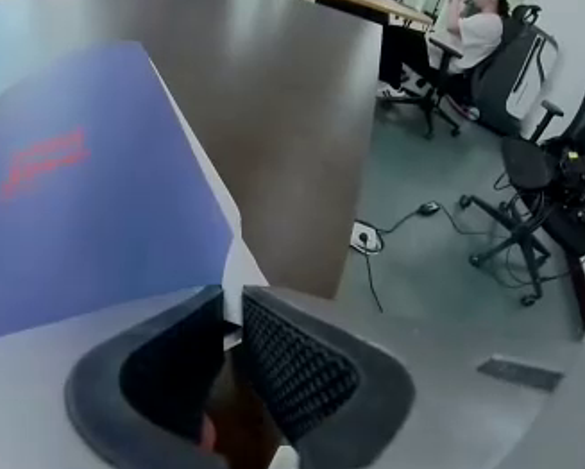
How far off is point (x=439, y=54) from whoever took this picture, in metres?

1.5 m.

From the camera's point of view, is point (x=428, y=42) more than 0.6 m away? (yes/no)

Yes

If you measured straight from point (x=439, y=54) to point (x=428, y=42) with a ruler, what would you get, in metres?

approx 0.1 m

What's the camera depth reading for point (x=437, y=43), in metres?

I'd estimate 1.4 m.

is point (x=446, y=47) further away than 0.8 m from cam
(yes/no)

Yes

